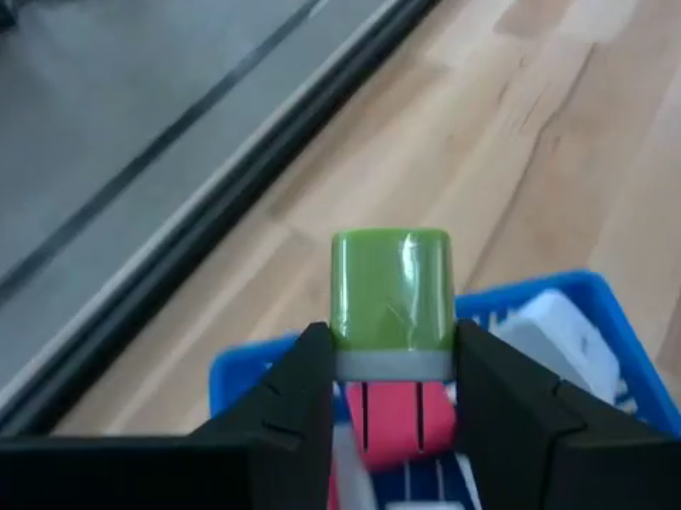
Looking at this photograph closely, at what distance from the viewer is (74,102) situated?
1.785 m

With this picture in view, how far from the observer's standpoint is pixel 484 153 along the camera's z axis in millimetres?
280

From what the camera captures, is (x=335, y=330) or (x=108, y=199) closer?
(x=335, y=330)

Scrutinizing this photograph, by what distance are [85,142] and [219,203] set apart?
165.9 centimetres

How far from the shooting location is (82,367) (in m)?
0.229

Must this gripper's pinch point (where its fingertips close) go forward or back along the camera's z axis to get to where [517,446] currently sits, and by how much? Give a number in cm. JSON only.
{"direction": "back", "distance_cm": 4.1}

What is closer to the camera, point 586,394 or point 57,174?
point 586,394

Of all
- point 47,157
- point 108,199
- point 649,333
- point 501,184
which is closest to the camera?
point 649,333

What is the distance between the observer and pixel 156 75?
1.800m

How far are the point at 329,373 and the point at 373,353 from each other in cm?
1.3

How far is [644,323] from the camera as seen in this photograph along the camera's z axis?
0.210m

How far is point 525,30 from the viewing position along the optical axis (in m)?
0.337

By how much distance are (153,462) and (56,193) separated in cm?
178.1

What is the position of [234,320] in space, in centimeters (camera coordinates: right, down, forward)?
(-5.5, 3.5, 24.2)

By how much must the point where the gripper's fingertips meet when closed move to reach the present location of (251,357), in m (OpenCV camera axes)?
(-0.046, 0.017, 0.057)

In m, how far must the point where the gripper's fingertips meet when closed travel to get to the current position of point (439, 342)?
0.018

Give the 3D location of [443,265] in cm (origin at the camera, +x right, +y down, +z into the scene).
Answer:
(2.2, 0.2, 9.8)

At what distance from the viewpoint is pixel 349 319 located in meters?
0.094

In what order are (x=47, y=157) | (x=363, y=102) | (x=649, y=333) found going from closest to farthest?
(x=649, y=333) < (x=363, y=102) < (x=47, y=157)

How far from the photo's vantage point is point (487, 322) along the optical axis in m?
0.172

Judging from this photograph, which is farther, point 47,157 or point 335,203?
point 47,157

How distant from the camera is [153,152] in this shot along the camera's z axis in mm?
1575

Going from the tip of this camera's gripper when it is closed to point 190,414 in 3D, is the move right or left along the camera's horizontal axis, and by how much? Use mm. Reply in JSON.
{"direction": "left", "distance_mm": 85}

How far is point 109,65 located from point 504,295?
6.971 feet

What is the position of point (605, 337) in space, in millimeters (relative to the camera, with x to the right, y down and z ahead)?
(94, 29, 159)

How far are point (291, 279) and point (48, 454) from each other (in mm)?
216

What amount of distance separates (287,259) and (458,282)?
0.094m
